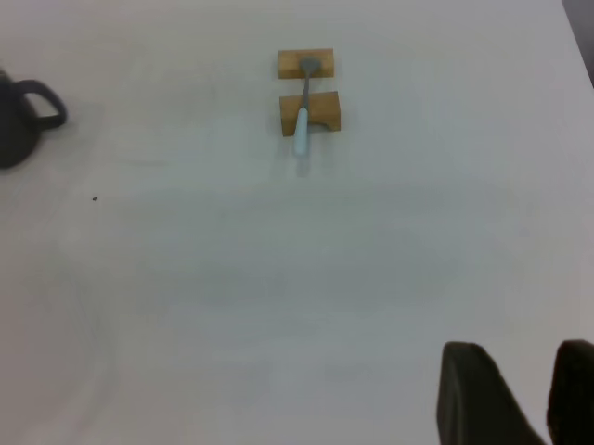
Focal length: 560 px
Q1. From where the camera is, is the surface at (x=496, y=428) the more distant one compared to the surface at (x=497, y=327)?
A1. nope

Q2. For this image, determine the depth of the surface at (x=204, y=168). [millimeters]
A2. ~570mm

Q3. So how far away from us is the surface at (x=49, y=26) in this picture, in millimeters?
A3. ~683mm

